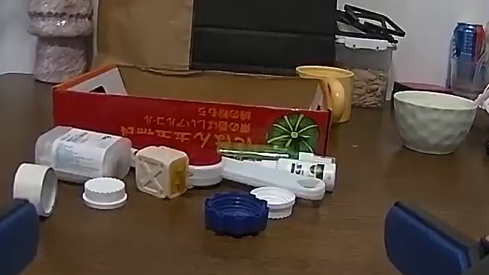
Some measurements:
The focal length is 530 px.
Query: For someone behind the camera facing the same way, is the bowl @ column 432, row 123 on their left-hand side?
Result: no
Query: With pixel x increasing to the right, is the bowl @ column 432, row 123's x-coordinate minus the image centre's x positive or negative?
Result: positive
